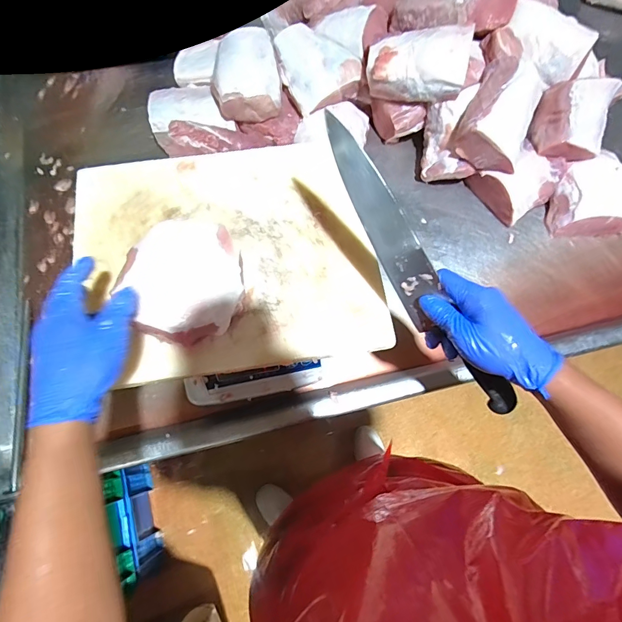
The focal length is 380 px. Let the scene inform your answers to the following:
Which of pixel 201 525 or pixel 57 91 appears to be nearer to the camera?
pixel 57 91

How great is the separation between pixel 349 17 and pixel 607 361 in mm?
1577

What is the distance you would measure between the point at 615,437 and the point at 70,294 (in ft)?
1.604

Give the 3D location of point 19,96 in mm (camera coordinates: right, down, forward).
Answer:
(-607, -445, 791)

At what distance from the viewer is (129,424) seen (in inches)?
22.56

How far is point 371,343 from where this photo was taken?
0.457m

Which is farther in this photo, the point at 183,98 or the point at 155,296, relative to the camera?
the point at 183,98

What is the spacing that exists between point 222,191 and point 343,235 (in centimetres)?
17.6

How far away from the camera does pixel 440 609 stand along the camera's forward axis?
18.3 centimetres

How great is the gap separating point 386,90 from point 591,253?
48.2 centimetres

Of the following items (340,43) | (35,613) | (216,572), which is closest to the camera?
(35,613)

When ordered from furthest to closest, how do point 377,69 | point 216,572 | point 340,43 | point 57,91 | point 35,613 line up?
point 216,572 → point 57,91 → point 340,43 → point 377,69 → point 35,613

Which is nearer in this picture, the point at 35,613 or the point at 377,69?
the point at 35,613

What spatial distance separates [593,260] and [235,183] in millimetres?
655

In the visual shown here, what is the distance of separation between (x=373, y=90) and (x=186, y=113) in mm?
349

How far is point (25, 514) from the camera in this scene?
263 mm

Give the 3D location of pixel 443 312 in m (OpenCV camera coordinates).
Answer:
(0.136, 0.002, 0.390)

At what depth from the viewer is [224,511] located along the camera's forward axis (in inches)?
51.47

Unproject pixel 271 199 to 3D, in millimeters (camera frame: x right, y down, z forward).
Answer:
(-53, -151, 514)

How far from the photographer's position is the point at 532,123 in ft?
2.286

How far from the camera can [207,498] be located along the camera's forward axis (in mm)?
1322

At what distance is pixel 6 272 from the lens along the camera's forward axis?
0.653 meters

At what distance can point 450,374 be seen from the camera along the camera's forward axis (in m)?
0.582
